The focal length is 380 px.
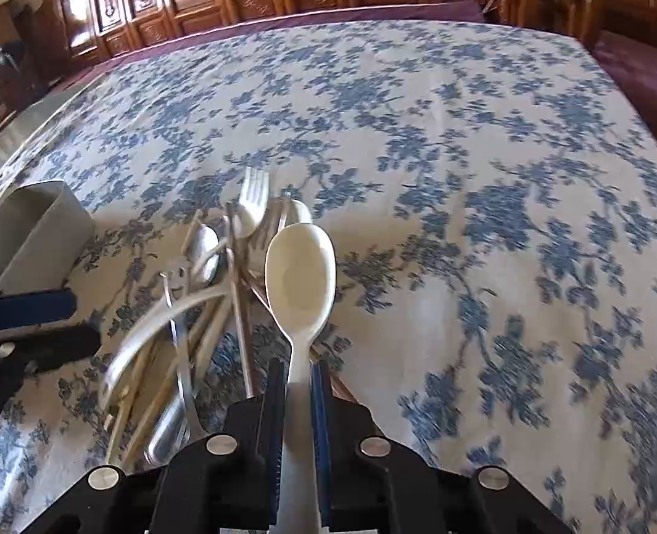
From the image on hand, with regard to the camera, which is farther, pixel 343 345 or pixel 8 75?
pixel 8 75

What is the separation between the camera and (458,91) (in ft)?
1.141

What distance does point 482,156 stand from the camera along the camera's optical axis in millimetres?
276

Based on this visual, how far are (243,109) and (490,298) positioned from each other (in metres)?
0.326

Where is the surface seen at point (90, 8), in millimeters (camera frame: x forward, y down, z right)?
(1196, -1225, -1062)

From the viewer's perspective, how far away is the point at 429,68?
0.391 m

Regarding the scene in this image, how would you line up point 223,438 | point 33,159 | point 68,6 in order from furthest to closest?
1. point 68,6
2. point 33,159
3. point 223,438

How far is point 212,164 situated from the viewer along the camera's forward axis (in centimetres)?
32.6

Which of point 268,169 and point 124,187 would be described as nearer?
point 268,169

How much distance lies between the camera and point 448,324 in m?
0.195

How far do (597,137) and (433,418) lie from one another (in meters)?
0.302

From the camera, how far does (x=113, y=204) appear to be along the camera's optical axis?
322 millimetres

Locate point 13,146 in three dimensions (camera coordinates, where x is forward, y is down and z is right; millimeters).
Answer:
(585, -274, -676)

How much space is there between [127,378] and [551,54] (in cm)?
60.2

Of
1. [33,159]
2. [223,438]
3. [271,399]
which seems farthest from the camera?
[33,159]

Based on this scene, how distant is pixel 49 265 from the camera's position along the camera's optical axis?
0.824 ft

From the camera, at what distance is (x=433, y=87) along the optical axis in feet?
1.176

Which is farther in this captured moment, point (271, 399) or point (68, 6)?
point (68, 6)

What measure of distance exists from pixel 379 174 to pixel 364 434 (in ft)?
0.735

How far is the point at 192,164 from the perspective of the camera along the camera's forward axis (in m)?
0.334

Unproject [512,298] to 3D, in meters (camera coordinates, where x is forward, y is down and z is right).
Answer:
(0.197, 0.017, 0.104)

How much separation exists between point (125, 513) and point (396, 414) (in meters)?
0.136

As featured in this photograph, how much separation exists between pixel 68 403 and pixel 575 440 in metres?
0.296
